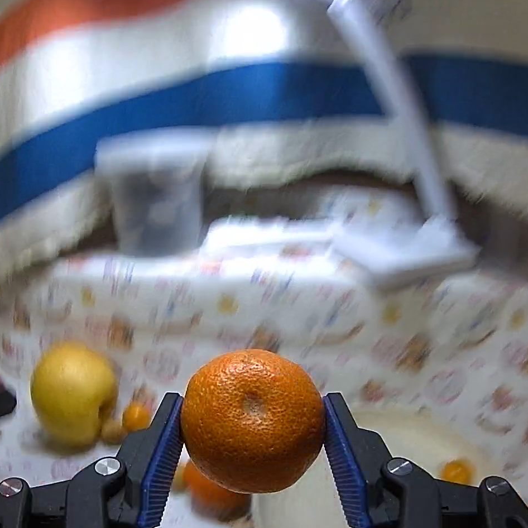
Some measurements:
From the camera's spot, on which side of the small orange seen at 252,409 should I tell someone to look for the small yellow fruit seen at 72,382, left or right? left
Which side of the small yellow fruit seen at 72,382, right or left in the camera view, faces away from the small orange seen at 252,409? left
